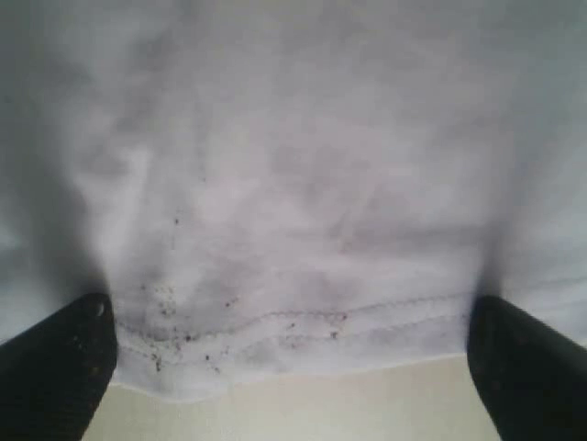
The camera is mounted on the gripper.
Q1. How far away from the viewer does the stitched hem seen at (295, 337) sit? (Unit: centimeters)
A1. 11.9 centimetres

